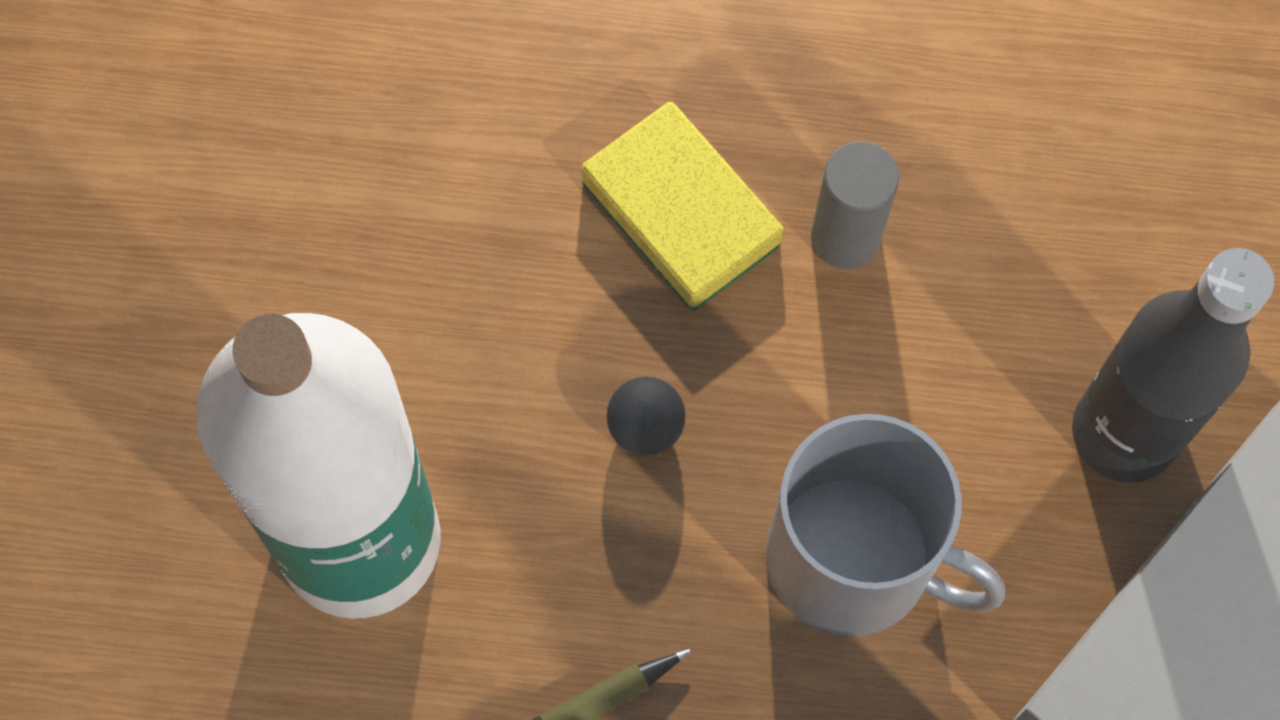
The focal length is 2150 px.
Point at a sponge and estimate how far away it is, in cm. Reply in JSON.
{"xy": [681, 206], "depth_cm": 119.7}
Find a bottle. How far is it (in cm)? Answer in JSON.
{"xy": [1172, 370], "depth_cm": 103.0}
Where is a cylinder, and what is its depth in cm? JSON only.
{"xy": [854, 204], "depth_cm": 113.2}
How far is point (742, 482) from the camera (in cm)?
117.3
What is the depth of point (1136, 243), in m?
1.22
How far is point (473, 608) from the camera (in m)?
1.15
